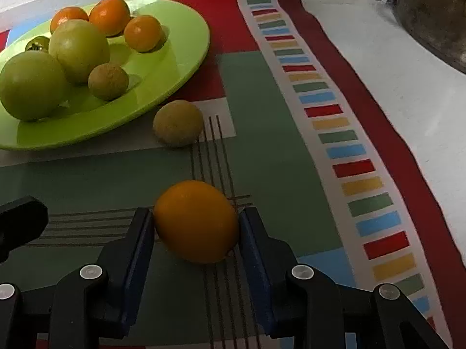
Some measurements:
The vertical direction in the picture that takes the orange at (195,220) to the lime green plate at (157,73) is up.
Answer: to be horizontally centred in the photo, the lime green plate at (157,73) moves right.
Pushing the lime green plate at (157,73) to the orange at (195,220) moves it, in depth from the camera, closer
